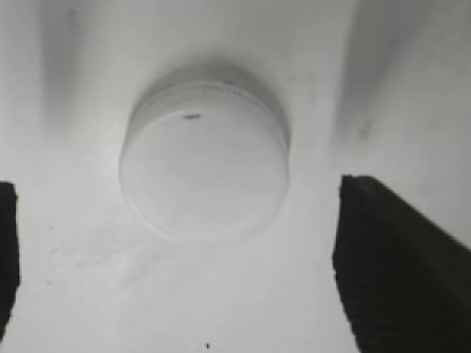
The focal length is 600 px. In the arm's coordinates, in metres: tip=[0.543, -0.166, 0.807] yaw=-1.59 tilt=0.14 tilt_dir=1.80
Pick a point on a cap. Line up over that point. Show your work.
Cap: pixel (205, 157)
Going straight down, the gripper lands at: (187, 172)
Offset right in the picture ≈ 0.003 m
Offset up in the picture ≈ 0.003 m
Picture right, in the arm's axes = (cos(yaw), sin(yaw)) = (cos(-1.59), sin(-1.59)) = (-0.019, -1.000)
Picture up, in the arm's axes = (-sin(yaw), cos(yaw)) = (1.000, -0.019)
Move = offset right × picture right + offset up × picture up = 0.003 × (-0.019, -1.000) + 0.003 × (1.000, -0.019) = (0.003, -0.003) m
New position = tip + move = (0.543, -0.166) + (0.003, -0.003) = (0.546, -0.169) m
Distance to move = √(0.003² + (-0.003)²) = 0.004 m
Lined up already (within 0.02 m)? 0.004 < 0.02, so yes
